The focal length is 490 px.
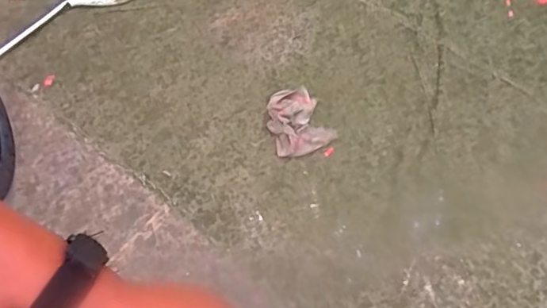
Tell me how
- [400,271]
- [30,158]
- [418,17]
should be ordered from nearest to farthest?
[400,271]
[30,158]
[418,17]

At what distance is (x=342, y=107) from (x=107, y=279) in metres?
1.055

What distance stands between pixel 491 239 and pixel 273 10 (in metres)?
0.856

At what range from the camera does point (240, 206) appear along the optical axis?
1167 millimetres

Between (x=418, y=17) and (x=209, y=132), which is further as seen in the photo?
(x=418, y=17)

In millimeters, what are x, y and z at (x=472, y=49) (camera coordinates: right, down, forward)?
(556, -291, 1370)

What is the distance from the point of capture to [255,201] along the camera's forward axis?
3.858ft

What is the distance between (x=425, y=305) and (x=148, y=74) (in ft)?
2.992

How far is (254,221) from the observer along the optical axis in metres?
1.149

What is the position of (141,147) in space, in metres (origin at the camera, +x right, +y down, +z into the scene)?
(-0.335, -0.017, 1.247)

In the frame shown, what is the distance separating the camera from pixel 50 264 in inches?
10.55

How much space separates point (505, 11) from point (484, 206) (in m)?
0.638

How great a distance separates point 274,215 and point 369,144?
0.305 meters

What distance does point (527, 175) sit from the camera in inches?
46.76

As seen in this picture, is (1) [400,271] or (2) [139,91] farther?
(2) [139,91]

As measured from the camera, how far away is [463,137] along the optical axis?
1.245 m

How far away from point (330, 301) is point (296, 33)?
74.2cm

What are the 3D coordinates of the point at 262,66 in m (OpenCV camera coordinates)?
(-0.029, -0.241, 1.354)

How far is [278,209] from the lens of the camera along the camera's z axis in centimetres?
117.0

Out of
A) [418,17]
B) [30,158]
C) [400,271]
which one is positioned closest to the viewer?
[400,271]

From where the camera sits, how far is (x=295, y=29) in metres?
1.405

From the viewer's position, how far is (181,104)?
1.312 metres

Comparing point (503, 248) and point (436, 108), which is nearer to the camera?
point (503, 248)
